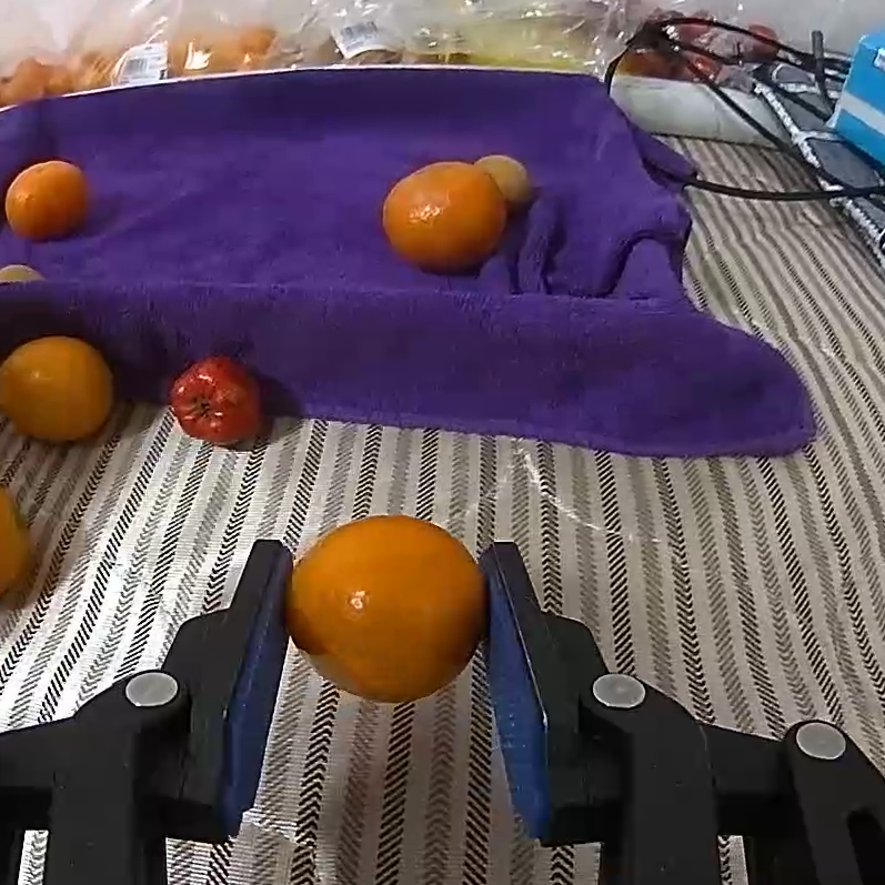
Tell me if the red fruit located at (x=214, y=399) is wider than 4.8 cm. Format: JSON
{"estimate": false}
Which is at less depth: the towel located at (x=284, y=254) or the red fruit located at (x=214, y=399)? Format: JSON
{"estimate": "red fruit"}
